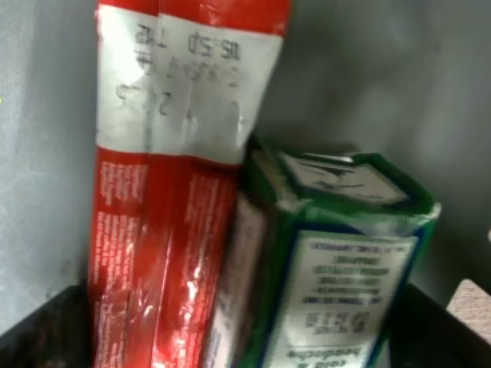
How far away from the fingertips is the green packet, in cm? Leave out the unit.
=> 2.4
